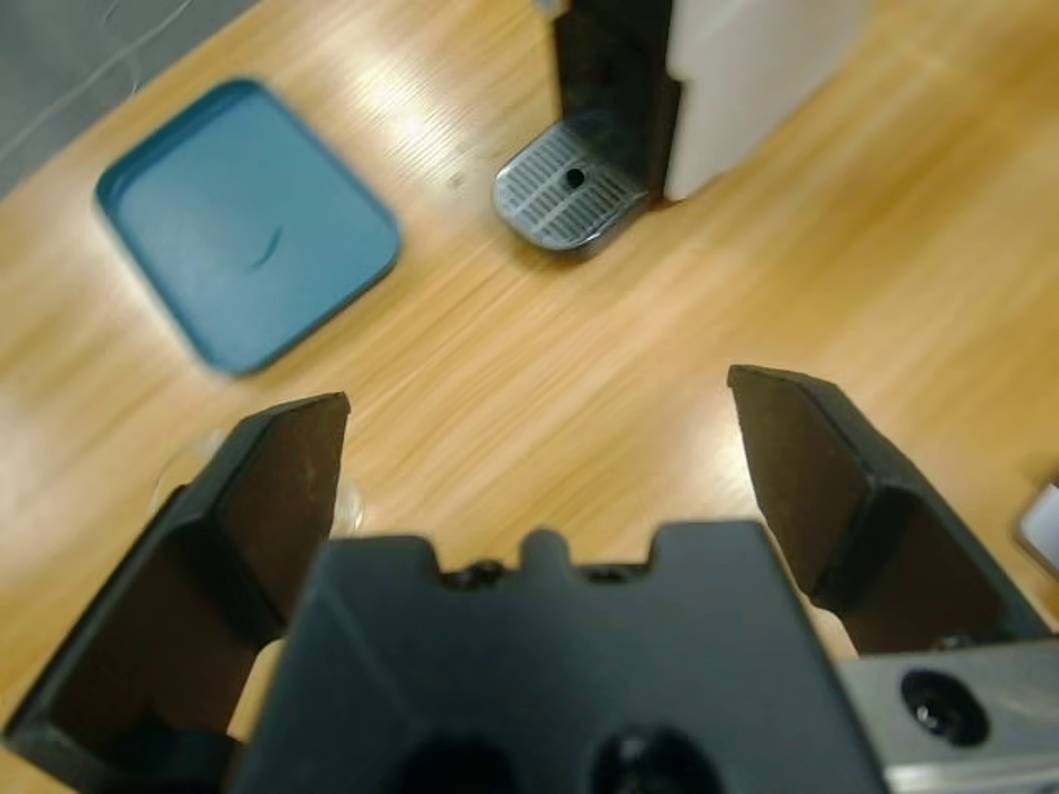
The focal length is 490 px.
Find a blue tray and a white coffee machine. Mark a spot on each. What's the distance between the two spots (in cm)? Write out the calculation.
Blue tray: pixel (255, 235), depth ≈ 36.6 cm
White coffee machine: pixel (674, 86), depth ≈ 24.8 cm
Gap in the image plane ≈ 28.2 cm
Depth gap = 36.6 − 24.8 = 11.8 cm
Straight-line distance = √(gap in the image plane² + depth gap²) = √(28.2² + 11.8²) = 30.6 cm
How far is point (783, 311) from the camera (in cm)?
31.5
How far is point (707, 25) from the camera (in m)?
0.22
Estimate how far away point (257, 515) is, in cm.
8.4
